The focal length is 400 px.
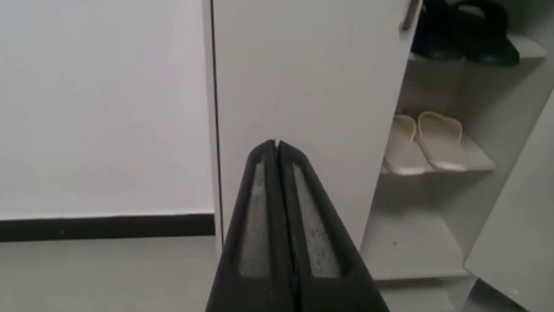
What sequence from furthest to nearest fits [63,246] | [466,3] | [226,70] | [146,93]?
[63,246] → [146,93] → [466,3] → [226,70]

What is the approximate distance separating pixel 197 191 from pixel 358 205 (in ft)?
1.271

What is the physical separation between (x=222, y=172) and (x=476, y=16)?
0.436m

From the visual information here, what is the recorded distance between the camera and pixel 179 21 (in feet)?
2.177

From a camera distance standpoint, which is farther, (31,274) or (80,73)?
(31,274)

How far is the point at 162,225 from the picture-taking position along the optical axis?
88.7 cm

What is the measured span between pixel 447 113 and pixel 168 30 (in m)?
0.540

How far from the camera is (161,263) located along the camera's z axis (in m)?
0.855

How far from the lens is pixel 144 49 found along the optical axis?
0.679 metres

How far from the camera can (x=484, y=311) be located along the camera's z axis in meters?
0.847

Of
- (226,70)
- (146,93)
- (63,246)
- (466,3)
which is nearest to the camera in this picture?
(226,70)

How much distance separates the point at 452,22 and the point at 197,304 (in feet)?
2.167

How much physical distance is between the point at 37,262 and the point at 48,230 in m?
0.072

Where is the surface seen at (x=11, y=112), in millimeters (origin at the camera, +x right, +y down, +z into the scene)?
(-489, -81, 708)

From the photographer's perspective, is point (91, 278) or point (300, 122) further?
point (91, 278)

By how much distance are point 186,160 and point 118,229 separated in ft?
0.785

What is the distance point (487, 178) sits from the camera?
0.705 m

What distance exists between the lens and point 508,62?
524mm

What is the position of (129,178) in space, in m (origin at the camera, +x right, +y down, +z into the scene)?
(-0.310, 0.047, 0.822)

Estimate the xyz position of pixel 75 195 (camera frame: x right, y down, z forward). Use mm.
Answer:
(-432, 85, 829)

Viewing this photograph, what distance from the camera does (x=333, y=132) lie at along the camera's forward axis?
0.523 meters

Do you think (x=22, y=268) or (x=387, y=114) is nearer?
(x=387, y=114)

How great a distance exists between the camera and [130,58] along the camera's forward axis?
2.244 ft
